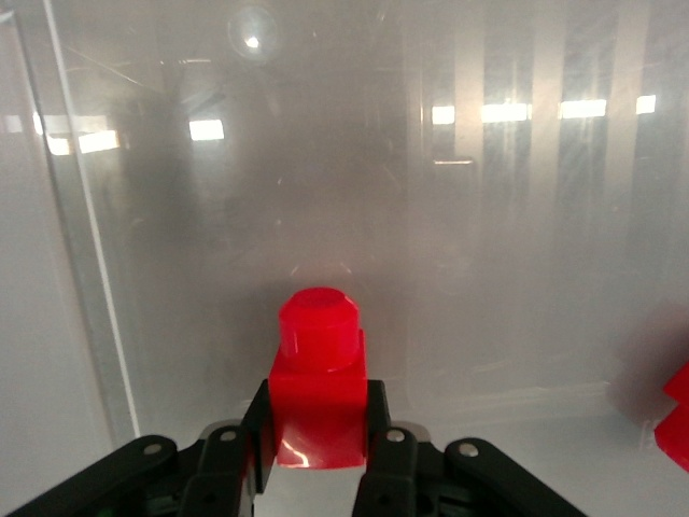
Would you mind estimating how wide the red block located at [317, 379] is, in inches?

1.1in.

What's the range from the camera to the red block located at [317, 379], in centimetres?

12.4cm.

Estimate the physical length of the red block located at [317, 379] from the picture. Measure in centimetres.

5.8cm.

